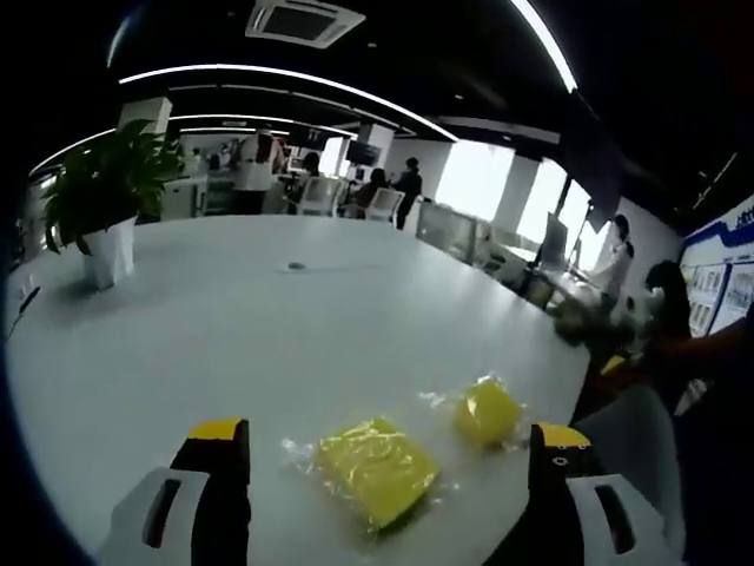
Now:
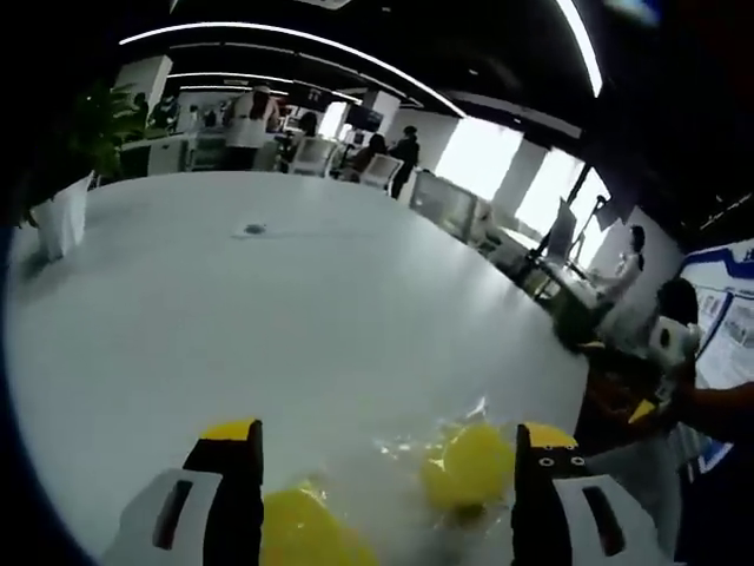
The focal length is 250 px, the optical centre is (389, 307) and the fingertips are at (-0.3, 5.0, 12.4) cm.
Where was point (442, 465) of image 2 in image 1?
[462, 412]
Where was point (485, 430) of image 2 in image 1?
[495, 390]
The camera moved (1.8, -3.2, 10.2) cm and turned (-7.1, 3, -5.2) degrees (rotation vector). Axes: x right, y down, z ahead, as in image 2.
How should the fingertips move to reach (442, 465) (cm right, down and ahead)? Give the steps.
Match in image 1: (462, 412)
Lens distortion: too large to triangulate
Estimated depth ≈ 16.3 cm
Right of the camera ≈ 4.1 cm
Down from the camera ≈ 12.1 cm
Offset = (right, down, depth) − fingertips = (4.1, 12.1, 16.3) − (-0.3, 5.0, 12.4) = (4.4, 7.1, 3.9) cm
Between the fingers? no
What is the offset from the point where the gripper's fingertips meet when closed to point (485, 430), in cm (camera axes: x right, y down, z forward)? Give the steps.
Match in image 1: (495, 390)
Lens distortion: too large to triangulate
Estimated depth ≈ 19.0 cm
Right of the camera ≈ 8.5 cm
Down from the camera ≈ 10.8 cm
Offset = (right, down, depth) − fingertips = (8.5, 10.8, 19.0) − (-0.3, 5.0, 12.4) = (8.8, 5.8, 6.6) cm
Between the fingers? no
